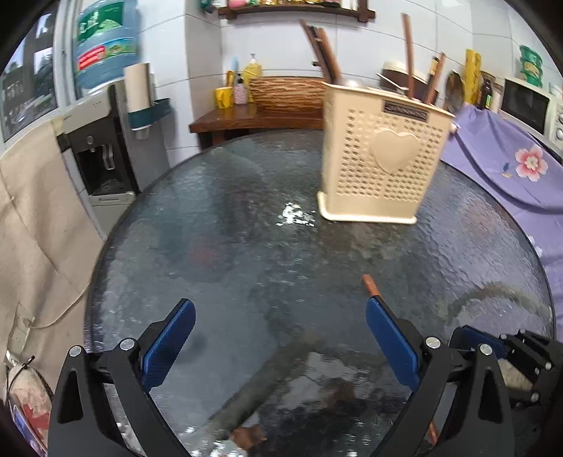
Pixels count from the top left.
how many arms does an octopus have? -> an octopus has eight arms.
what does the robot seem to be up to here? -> it looks like it's handling a thin reddish-brown stick, maybe a chopstick, on the dark tabletop.
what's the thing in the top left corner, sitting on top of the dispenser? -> it's a big blue water jug.
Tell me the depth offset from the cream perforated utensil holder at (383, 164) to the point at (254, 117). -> About 0.494 m.
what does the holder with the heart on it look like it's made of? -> cream-coloured plastic
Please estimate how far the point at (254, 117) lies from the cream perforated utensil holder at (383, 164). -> About 0.628 m.
